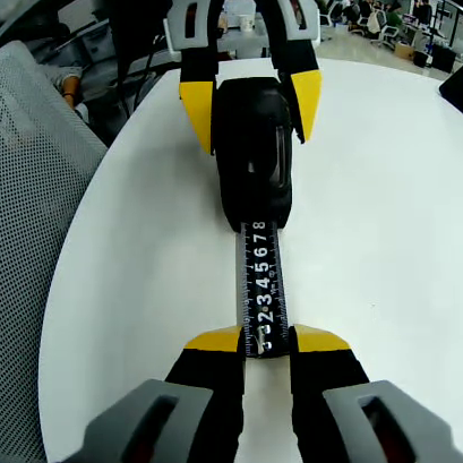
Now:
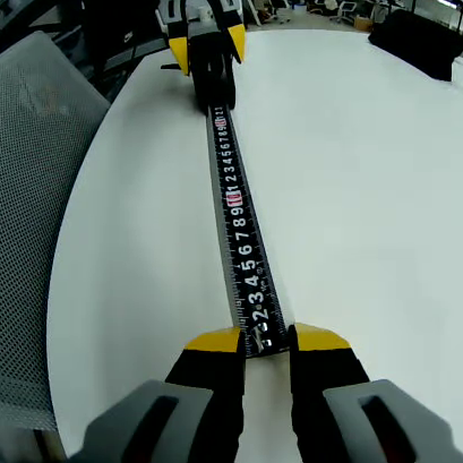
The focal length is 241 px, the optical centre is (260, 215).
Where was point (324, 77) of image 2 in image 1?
[405, 163]
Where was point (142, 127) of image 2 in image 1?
[135, 222]
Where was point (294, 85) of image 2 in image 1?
[369, 178]
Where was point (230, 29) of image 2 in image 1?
[290, 79]
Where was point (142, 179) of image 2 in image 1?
[130, 344]
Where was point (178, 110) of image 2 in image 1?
[190, 201]
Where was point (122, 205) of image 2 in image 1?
[108, 378]
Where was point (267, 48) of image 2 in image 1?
[324, 89]
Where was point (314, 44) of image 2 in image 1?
[381, 92]
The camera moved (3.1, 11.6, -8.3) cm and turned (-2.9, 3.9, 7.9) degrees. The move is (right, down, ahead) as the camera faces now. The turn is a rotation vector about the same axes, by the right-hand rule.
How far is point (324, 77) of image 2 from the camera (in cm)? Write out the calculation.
Match in image 1: (405, 163)
Lens distortion: too large to triangulate
Depth by eye ≈ 29.6 cm
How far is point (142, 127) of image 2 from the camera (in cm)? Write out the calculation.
Match in image 1: (135, 222)
Lens distortion: too large to triangulate
Depth by eye ≈ 24.8 cm
